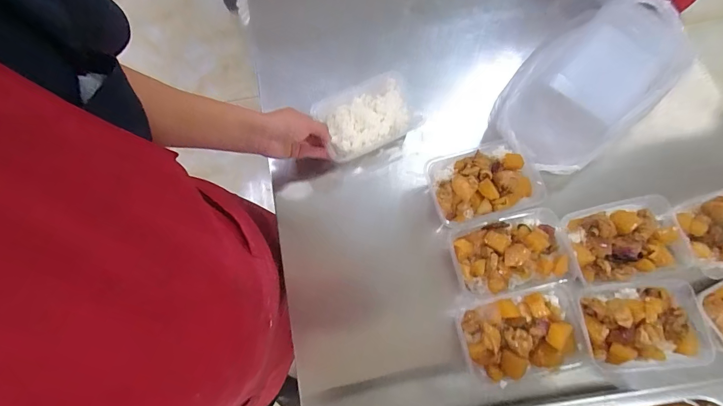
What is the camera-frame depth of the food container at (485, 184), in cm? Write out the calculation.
Opposite edges: (433, 201), (539, 173)
Actual size across the line of sight ≈ 17.1 cm
Size in pixels = √((539 - 433)² + (201 - 173)²) = 110 px
Focal length ≈ 380 px
Depth = focal length × actual size / size in pixels = 380 × 17.1 / 110 = 59.1 cm
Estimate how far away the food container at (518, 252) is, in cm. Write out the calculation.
Opposite edges: (454, 264), (561, 240)
Actual size across the line of sight ≈ 16.5 cm
Size in pixels = √((561 - 454)² + (264 - 240)²) = 110 px
Depth = focal length × actual size / size in pixels = 380 × 16.5 / 110 = 57.0 cm
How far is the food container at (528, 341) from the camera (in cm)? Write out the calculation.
Opposite edges: (464, 351), (577, 320)
Actual size across the line of sight ≈ 16.4 cm
Size in pixels = √((577 - 464)² + (351 - 320)²) = 117 px
Depth = focal length × actual size / size in pixels = 380 × 16.4 / 117 = 53.3 cm
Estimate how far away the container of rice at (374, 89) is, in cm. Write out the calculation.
Opposite edges: (329, 156), (423, 114)
Actual size across the line of sight ≈ 17.5 cm
Size in pixels = √((423 - 329)² + (156 - 114)²) = 103 px
Depth = focal length × actual size / size in pixels = 380 × 17.5 / 103 = 64.6 cm
